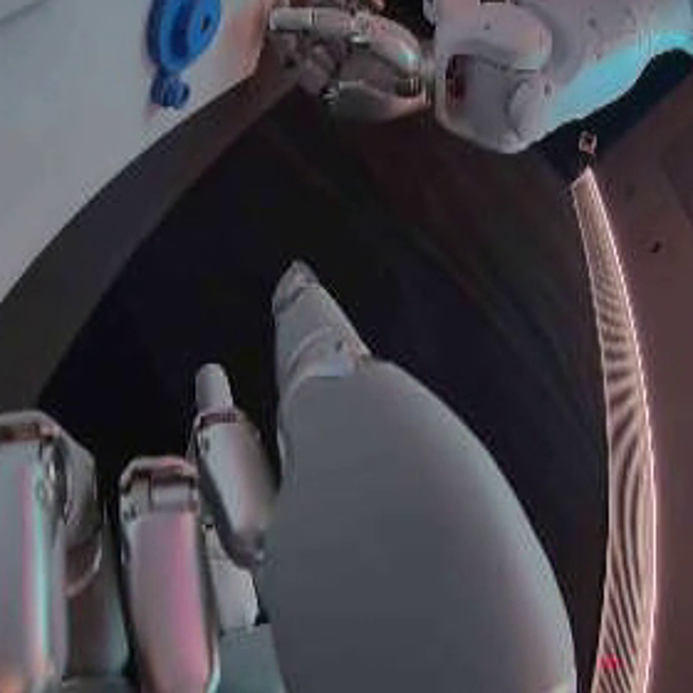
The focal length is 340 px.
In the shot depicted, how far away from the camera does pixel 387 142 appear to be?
3.815 ft

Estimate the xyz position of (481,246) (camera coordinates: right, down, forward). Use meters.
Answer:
(0.498, -0.308, 1.186)

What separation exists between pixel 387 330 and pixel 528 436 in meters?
0.532

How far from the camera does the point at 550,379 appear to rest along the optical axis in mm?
1099

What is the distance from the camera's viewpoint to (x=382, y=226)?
94.3cm

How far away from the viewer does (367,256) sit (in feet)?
2.829

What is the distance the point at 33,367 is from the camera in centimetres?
17.7

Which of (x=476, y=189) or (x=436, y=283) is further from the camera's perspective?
(x=476, y=189)

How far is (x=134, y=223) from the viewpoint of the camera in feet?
0.847

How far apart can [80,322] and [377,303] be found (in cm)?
66.1

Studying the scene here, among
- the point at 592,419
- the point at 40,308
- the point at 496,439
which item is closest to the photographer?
the point at 40,308

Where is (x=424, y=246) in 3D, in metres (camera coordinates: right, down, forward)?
(0.238, -0.248, 1.004)

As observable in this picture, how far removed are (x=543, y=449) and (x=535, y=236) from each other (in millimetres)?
961

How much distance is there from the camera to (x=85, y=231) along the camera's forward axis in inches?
7.53

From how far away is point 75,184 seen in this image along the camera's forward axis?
151mm

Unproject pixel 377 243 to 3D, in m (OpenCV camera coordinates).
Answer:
(0.085, -0.224, 0.901)

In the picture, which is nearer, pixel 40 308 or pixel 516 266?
pixel 40 308

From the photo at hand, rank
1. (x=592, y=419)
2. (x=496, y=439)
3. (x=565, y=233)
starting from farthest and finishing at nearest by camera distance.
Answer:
(x=565, y=233), (x=592, y=419), (x=496, y=439)

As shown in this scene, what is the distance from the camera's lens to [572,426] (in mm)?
1079

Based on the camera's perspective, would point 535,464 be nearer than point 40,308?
No

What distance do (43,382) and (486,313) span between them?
109.1cm

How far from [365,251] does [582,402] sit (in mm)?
1037

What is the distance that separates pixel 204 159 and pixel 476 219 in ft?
3.796
